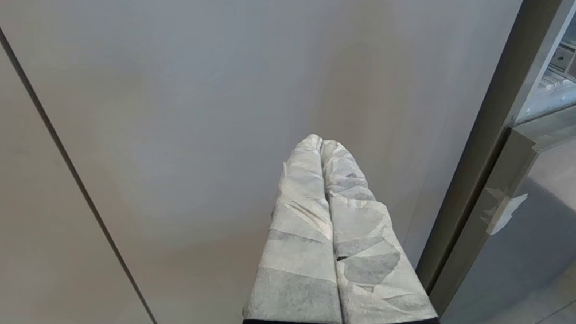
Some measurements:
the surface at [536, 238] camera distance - 78 centimetres
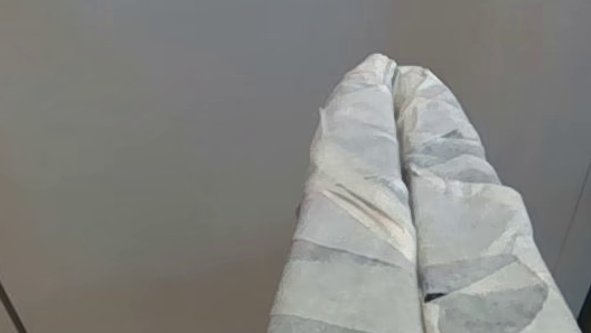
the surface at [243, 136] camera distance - 45 centimetres
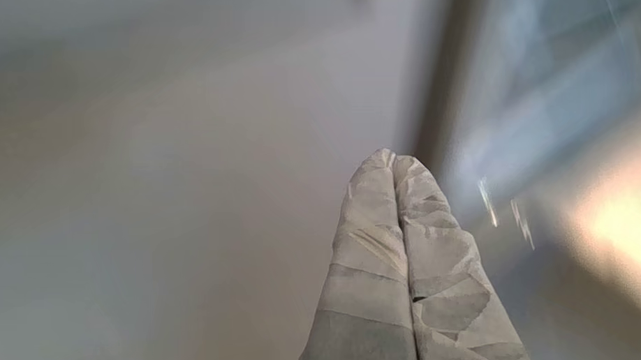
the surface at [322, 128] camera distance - 32 centimetres
